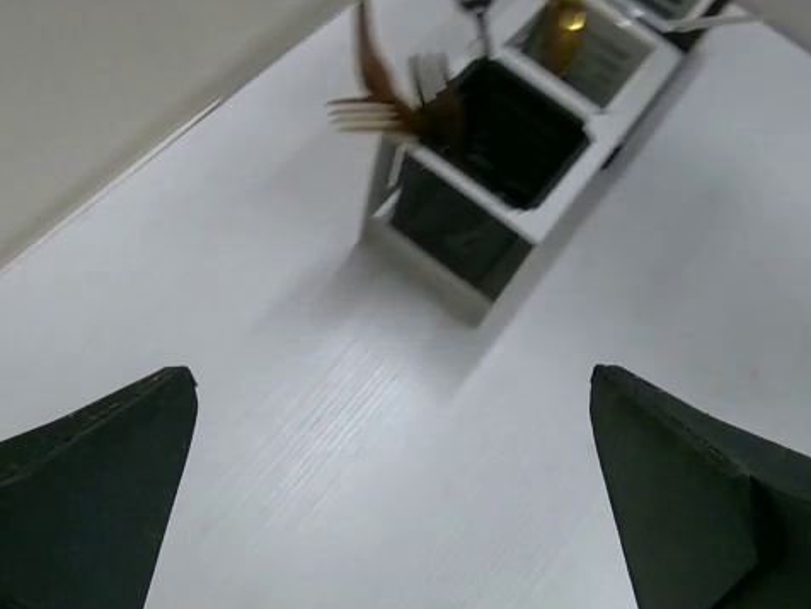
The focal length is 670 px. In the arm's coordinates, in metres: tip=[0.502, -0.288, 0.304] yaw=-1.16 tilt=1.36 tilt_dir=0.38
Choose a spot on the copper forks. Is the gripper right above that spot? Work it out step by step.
Copper forks: pixel (404, 115)
Where the gripper would land: (336, 544)
Offset right in the picture ≈ 0.021 m
Offset up in the picture ≈ 0.195 m
Picture right, in the arm's axes = (cos(yaw), sin(yaw)) = (cos(-1.16), sin(-1.16)) = (0.399, -0.917)
Picture up, in the arm's axes = (-sin(yaw), cos(yaw)) = (0.917, 0.399)
Move = offset right · picture right + offset up · picture up = 0.021 · (0.399, -0.917) + 0.195 · (0.917, 0.399) = (0.187, 0.059) m
New position = tip + move = (0.502, -0.288) + (0.187, 0.059) = (0.689, -0.229) m
Distance to move = √(0.187² + 0.059²) = 0.196 m
Lined up (within 0.02 m)? 0.196 ≥ 0.02, so no
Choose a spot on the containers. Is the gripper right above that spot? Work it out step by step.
Containers: pixel (520, 171)
Where the gripper would land: (336, 544)
Offset right in the picture ≈ 0.110 m
Offset up in the picture ≈ 0.231 m
Picture right, in the arm's axes = (cos(yaw), sin(yaw)) = (cos(-1.16), sin(-1.16)) = (0.399, -0.917)
Picture up, in the arm's axes = (-sin(yaw), cos(yaw)) = (0.917, 0.399)
Move = offset right · picture right + offset up · picture up = 0.110 · (0.399, -0.917) + 0.231 · (0.917, 0.399) = (0.256, -0.009) m
New position = tip + move = (0.502, -0.288) + (0.256, -0.009) = (0.758, -0.297) m
Distance to move = √(0.256² + (-0.009)²) = 0.256 m
Lined up (within 0.02 m)? 0.256 ≥ 0.02, so no
